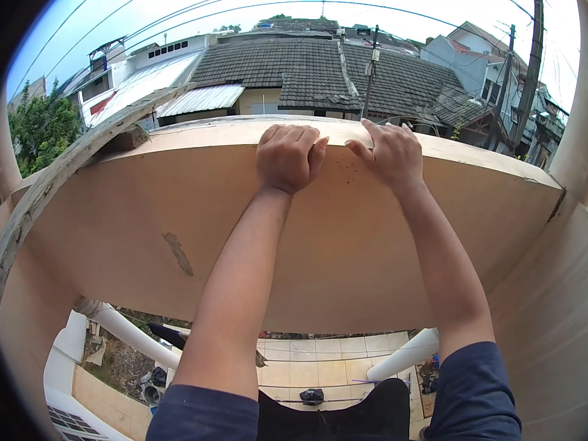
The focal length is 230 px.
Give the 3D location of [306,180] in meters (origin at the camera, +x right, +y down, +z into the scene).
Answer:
(0.019, -0.064, 0.356)

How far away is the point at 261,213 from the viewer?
309mm

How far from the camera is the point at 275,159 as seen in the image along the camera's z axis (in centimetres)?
33.5

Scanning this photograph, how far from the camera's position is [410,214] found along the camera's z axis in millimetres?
316

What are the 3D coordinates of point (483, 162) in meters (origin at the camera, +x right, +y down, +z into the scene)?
(0.414, -0.131, 0.356)

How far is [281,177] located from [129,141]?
37.4 cm

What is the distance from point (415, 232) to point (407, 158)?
4.74 inches

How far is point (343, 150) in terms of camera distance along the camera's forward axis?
1.192 ft

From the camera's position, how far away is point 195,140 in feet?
1.260

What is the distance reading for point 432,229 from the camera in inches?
11.16

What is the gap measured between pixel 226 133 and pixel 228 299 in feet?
1.077

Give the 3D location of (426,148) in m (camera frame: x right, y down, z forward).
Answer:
(0.264, -0.147, 0.381)

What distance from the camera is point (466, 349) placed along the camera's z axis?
0.198 m

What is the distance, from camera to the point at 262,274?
25.7 cm

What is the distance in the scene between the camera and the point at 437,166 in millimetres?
358
